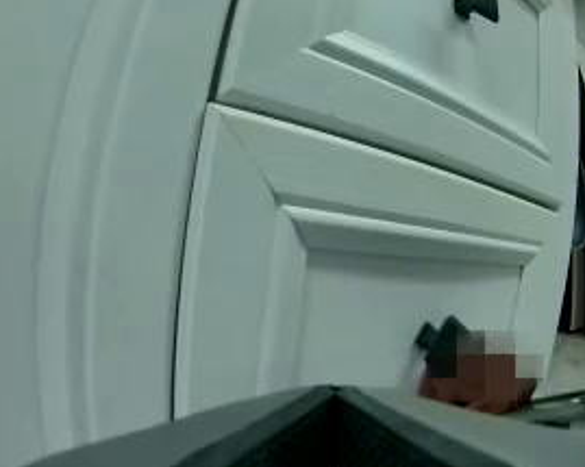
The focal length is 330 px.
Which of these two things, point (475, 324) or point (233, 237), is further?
point (475, 324)

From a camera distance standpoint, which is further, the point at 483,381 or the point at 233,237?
the point at 483,381

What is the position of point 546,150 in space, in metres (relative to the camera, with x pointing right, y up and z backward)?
(0.210, 0.068, -0.221)

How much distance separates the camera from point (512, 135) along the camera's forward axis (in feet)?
0.640

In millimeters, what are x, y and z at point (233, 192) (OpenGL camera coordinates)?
(-22, 15, -122)

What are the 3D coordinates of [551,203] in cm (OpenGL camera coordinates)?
(22.0, 2.5, -23.0)

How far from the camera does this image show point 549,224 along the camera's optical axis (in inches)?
9.00

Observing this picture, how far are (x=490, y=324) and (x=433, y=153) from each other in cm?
13.8

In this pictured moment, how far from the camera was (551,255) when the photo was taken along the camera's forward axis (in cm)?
23.6

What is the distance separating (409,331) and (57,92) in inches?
7.87

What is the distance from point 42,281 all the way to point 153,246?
4.3 centimetres

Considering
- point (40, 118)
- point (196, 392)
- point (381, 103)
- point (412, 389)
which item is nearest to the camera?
point (40, 118)

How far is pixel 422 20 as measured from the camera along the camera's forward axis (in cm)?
16.2

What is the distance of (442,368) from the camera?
176 mm

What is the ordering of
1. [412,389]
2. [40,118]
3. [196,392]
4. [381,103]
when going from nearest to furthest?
[40,118] < [196,392] < [381,103] < [412,389]

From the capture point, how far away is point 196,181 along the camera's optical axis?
0.389 ft

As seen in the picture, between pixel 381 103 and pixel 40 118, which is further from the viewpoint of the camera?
pixel 381 103

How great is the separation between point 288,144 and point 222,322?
7.5 centimetres

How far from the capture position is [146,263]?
11.5cm

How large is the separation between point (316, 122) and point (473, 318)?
16.8cm

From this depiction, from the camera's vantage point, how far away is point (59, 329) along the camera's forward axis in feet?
0.345

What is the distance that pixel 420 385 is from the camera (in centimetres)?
18.5
